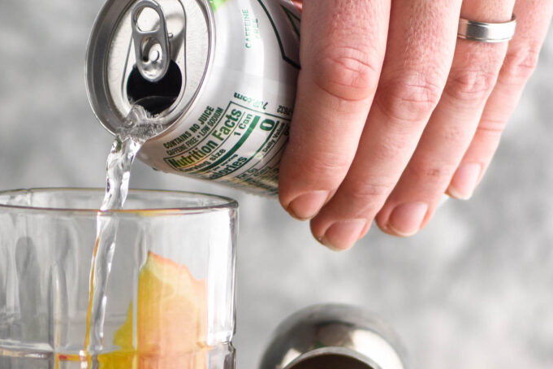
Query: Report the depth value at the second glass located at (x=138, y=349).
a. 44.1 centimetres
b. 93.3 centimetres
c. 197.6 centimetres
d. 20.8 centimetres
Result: a
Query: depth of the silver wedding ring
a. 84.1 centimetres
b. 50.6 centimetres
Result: b
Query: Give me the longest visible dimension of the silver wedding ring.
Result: 2.0 centimetres
